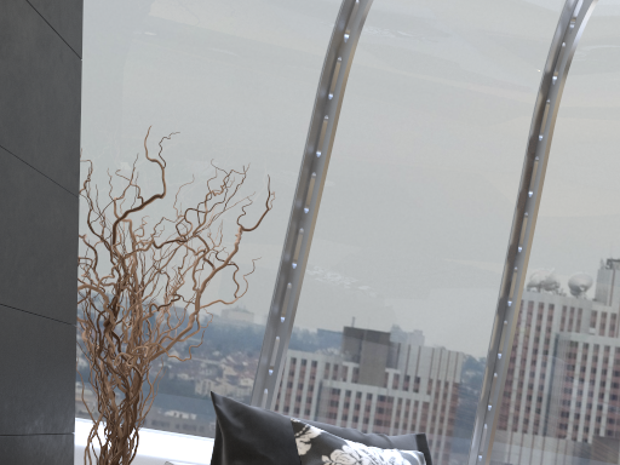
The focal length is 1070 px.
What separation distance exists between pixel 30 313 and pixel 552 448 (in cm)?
356

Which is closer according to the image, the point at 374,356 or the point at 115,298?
the point at 115,298

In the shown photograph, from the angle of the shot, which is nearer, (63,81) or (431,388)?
(63,81)

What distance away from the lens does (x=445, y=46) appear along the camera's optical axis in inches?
223

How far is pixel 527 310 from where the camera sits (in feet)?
19.7

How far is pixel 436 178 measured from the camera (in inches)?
230

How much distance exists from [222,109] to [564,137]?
5.97 feet

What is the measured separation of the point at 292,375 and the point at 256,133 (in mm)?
1341

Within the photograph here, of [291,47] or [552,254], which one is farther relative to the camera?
[552,254]

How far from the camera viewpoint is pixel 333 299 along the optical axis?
586 cm

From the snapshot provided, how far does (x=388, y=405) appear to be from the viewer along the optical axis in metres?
6.02

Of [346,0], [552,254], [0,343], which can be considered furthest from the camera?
[552,254]

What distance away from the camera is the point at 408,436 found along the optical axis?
4580mm

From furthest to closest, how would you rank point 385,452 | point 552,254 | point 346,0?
point 552,254
point 346,0
point 385,452

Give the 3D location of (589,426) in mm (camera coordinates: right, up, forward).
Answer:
(1508, -1058, 5940)

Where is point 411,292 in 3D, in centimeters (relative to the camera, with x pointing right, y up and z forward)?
(55, -33, 593)

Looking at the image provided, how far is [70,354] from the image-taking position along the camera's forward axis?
383 centimetres

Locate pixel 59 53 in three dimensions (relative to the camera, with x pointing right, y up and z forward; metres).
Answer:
(-0.79, 0.57, 3.39)

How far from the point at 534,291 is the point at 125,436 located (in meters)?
2.51

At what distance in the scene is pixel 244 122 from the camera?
18.4ft

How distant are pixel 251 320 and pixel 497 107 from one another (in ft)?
5.65

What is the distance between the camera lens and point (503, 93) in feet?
19.1

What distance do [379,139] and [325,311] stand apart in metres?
0.97
